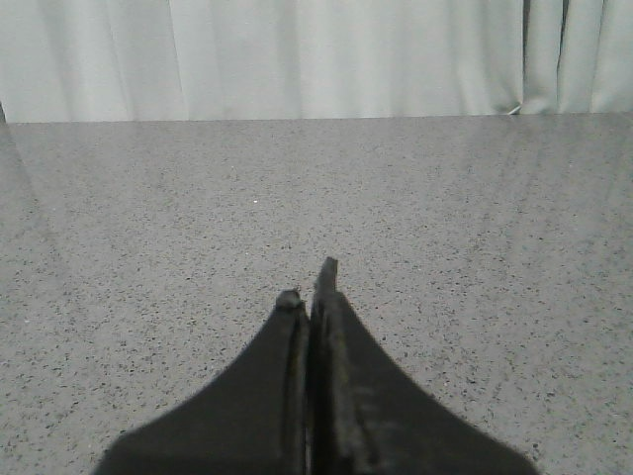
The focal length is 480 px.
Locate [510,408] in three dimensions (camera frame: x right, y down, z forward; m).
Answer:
(0.118, 0.117, 0.297)

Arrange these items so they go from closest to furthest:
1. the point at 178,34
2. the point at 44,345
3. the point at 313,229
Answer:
the point at 44,345, the point at 313,229, the point at 178,34

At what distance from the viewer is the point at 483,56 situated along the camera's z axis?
2.404 feet

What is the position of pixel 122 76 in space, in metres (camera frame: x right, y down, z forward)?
(-0.300, -0.213, 0.751)

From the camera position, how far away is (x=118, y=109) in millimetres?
779

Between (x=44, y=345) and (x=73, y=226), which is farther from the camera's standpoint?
(x=73, y=226)

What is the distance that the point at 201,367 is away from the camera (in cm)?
33.2

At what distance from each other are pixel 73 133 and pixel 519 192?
63.7 centimetres

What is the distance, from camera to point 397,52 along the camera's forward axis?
0.728 meters

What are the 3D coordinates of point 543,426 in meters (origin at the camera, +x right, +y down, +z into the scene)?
(0.132, 0.123, 0.287)

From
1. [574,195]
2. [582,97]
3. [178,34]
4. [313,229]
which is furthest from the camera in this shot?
[582,97]

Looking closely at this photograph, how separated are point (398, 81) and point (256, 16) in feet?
0.760

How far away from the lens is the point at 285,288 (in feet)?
1.321

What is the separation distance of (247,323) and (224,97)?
48.3cm

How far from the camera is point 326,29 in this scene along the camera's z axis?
0.718 metres

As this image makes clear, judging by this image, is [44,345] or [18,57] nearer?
[44,345]

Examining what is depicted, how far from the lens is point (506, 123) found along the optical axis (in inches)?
28.93

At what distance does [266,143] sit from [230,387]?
24.71 inches

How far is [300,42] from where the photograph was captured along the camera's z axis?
725 millimetres

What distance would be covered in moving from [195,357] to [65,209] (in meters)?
0.292

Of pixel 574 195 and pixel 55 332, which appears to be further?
pixel 574 195

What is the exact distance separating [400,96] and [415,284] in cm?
43.7

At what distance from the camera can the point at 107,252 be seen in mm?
456
